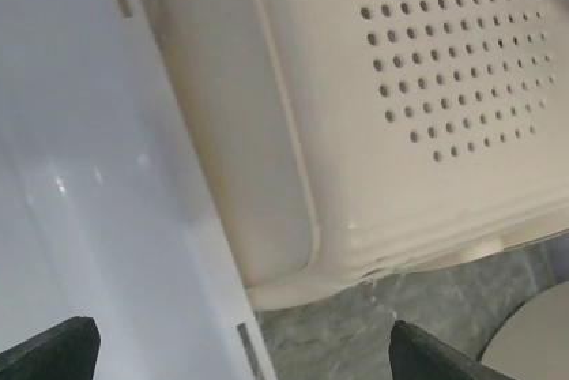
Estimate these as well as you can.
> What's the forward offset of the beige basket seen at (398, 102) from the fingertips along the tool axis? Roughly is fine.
Projected onto the approach axis, the distance from the fingertips to the beige basket seen at (398, 102) comes to 112 millimeters.
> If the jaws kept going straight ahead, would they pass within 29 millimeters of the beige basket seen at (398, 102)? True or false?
False.
